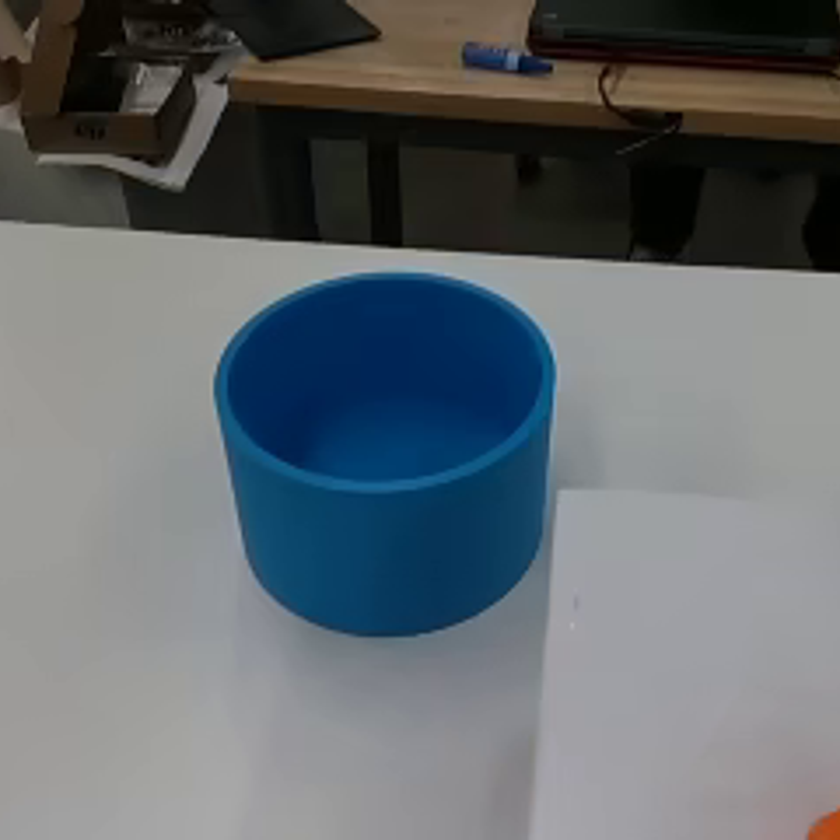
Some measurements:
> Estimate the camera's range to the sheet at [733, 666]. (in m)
Around 0.301 m.
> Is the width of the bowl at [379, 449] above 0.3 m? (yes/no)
no
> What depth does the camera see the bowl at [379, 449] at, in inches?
Approximately 23.9 in.
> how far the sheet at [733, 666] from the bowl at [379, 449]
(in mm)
approx 330 mm
